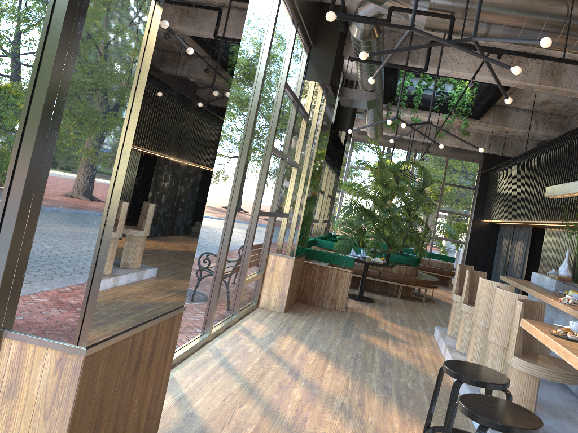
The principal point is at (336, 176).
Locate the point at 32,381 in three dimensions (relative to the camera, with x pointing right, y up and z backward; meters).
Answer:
(-1.25, -0.84, -2.06)

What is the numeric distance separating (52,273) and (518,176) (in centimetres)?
1081

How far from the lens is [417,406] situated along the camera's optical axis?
4.33m

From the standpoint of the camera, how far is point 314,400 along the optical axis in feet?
13.2

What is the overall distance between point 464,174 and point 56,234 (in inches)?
544

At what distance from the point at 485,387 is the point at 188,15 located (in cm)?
264

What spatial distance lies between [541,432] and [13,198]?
2604mm

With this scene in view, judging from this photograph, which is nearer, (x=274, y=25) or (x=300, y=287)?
(x=274, y=25)

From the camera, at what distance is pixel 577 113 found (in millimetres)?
10362

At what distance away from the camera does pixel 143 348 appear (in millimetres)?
2596

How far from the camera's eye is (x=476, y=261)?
1453 cm

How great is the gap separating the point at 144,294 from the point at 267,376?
87.6 inches

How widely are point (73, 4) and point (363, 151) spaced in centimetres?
1332

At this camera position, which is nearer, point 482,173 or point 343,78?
point 343,78

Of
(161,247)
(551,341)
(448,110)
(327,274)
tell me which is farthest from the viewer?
(448,110)

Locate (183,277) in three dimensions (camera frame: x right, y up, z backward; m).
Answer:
(-0.91, -0.60, -2.97)

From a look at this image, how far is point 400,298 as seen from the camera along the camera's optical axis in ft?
33.9

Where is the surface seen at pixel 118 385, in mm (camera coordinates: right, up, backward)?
(-1041, -1000, -2391)

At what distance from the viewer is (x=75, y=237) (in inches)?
82.5

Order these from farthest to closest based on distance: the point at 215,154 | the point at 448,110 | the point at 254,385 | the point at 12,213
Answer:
the point at 448,110, the point at 254,385, the point at 215,154, the point at 12,213

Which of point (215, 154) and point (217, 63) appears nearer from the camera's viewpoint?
point (217, 63)

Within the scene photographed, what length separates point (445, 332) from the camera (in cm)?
698

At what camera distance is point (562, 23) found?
4774 mm
